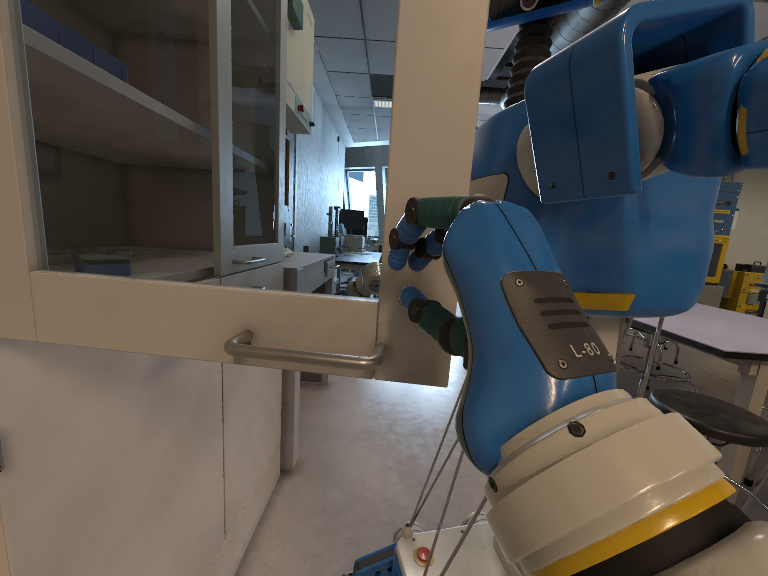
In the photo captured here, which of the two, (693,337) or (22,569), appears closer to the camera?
(22,569)

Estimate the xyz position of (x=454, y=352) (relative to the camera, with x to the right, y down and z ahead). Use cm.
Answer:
(3.9, 3.6, 17.7)

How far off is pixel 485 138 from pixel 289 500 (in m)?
1.416

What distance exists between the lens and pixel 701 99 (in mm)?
245

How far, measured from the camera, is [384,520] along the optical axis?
1196mm

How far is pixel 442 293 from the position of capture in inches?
10.24

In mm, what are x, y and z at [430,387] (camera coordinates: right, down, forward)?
(334, 714, 2282)

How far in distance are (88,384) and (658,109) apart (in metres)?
0.724

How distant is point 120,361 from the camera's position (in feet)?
1.607

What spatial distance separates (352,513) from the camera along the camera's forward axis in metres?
1.216

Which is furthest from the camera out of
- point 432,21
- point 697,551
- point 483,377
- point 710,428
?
point 710,428

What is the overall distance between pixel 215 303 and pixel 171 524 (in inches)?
25.71

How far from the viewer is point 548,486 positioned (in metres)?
0.077

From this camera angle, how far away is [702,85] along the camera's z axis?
242 mm

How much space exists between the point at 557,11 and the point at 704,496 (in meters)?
0.619

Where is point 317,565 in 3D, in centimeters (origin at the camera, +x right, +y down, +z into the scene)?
(-21.3, 89.0, 101.9)

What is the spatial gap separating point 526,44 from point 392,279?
0.491 m

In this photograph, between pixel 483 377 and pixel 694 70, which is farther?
pixel 694 70

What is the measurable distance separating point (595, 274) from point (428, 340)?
0.997ft

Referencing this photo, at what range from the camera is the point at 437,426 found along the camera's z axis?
5.957 feet

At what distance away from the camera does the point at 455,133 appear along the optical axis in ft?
0.787

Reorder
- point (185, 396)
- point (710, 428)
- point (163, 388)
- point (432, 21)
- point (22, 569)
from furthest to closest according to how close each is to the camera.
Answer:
point (710, 428) > point (185, 396) > point (163, 388) > point (22, 569) > point (432, 21)

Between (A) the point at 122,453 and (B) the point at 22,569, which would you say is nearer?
(B) the point at 22,569
